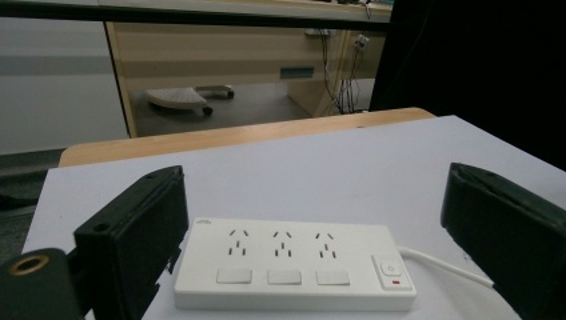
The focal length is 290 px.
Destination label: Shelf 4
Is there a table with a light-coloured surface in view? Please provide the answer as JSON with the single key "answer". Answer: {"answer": "yes"}
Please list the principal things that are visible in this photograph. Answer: The photograph shows a white power strip with a cable, a table with a white surface, two black gripper fingers, and a desk with cables in the background.
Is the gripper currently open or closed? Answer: The gripper is open.
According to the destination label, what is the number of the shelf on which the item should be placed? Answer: The item should be placed on shelf 4.
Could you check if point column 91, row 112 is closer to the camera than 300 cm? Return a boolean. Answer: true
